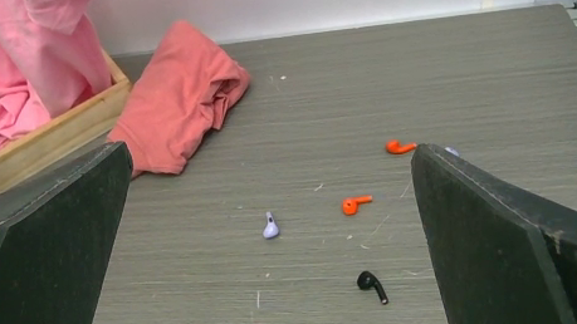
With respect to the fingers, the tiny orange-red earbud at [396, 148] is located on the right.
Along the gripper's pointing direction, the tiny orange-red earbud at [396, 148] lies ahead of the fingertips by 222 millimetres.
